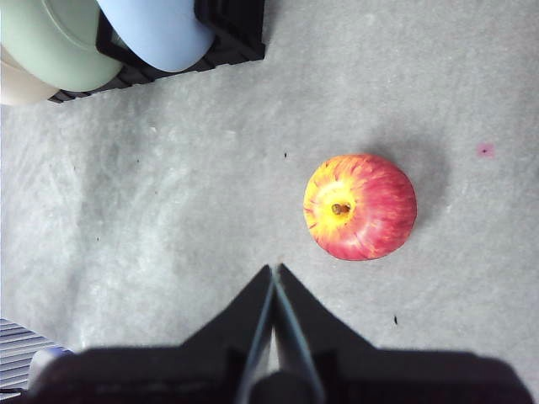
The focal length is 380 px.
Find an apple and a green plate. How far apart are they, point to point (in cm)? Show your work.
Apple: at (360, 205), depth ≈ 23.5 cm
Green plate: at (47, 34), depth ≈ 35.0 cm
Gap in the image plane ≈ 30.6 cm
Depth gap = 35.0 − 23.5 = 11.5 cm
Straight-line distance = √(gap in the image plane² + depth gap²) = √(30.6² + 11.5²) = 32.7 cm
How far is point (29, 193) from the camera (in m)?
0.631
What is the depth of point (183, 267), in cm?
40.9
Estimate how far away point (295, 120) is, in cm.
34.6
